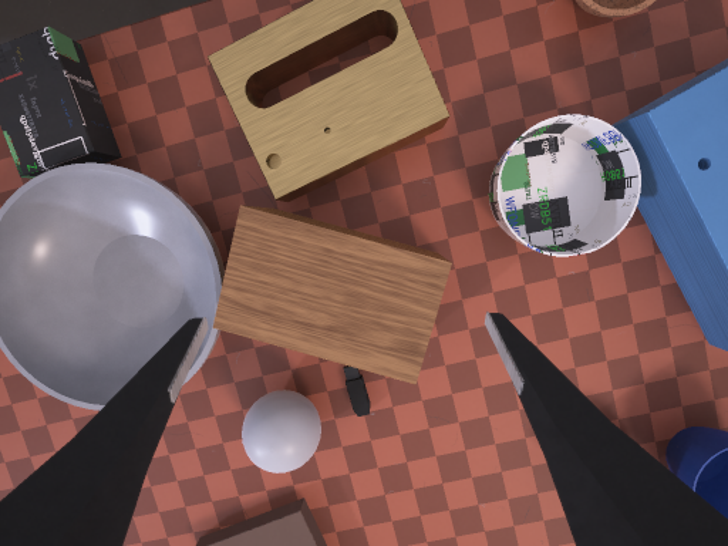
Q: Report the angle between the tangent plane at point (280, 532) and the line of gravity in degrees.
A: 90°
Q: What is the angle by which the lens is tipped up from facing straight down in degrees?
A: 8°
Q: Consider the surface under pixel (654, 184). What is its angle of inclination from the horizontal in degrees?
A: 90°
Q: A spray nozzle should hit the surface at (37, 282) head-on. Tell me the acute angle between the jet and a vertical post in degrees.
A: 40°
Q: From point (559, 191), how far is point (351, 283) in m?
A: 0.170 metres
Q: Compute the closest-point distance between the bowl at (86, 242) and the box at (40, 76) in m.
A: 0.010 metres
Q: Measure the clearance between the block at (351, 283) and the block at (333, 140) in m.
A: 0.007 metres
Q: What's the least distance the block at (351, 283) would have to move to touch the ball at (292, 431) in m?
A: 0.049 metres
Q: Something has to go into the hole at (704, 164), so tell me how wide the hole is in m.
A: 0.007 metres
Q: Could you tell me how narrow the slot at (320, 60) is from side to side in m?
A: 0.023 metres
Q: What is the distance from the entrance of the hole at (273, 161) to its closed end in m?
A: 0.008 metres
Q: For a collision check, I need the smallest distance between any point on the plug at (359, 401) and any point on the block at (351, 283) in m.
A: 0.022 metres
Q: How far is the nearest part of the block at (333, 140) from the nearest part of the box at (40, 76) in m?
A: 0.097 metres
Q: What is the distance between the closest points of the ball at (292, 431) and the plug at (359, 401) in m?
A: 0.026 metres
